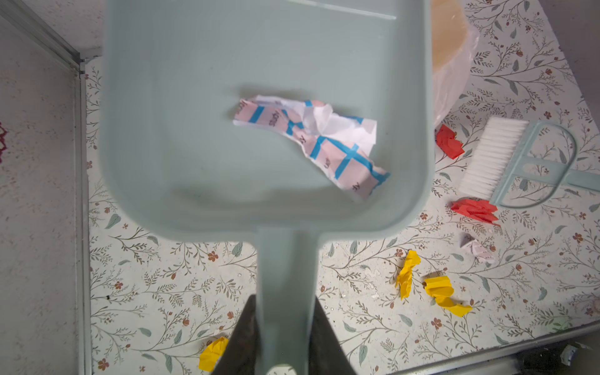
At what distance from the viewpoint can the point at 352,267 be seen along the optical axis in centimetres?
41.0

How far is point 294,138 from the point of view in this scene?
9.6 cm

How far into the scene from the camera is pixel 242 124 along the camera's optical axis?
9.5cm

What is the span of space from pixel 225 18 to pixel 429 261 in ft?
1.623

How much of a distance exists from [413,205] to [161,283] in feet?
1.492

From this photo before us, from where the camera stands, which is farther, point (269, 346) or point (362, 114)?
point (362, 114)

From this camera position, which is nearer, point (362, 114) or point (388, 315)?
point (362, 114)

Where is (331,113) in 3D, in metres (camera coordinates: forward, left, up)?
(0.098, -0.023, 0.032)

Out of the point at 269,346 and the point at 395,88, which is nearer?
the point at 269,346

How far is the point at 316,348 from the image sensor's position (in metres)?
0.069

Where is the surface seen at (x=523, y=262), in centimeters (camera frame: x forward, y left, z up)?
(41.4, -47.6, -14.0)

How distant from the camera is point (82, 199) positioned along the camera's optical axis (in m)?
0.432

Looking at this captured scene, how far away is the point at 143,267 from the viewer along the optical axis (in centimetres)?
40.5

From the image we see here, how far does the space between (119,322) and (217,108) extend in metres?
0.479

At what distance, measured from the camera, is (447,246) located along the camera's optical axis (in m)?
0.418

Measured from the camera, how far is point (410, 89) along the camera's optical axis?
94mm

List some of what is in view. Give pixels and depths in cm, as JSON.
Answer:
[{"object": "dustpan", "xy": [194, 113], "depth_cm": 9.4}]

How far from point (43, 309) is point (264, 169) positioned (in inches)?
21.60
